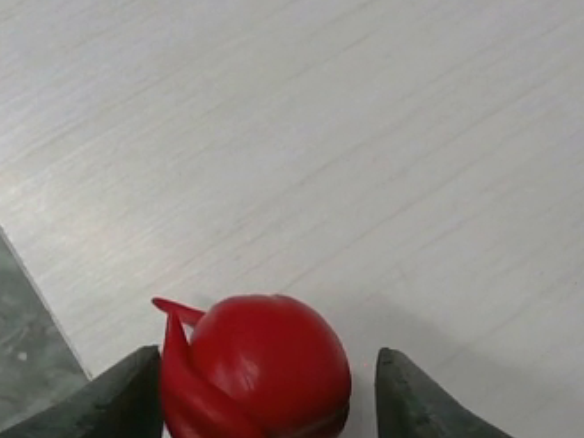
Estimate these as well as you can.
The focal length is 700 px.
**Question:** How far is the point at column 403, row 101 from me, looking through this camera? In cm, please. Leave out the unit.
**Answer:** 18.8

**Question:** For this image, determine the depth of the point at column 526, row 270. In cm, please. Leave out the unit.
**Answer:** 17.6

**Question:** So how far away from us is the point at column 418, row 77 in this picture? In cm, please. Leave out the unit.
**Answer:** 19.0

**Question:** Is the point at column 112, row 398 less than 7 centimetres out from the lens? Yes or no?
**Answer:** no

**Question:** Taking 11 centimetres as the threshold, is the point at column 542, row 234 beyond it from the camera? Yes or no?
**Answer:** yes

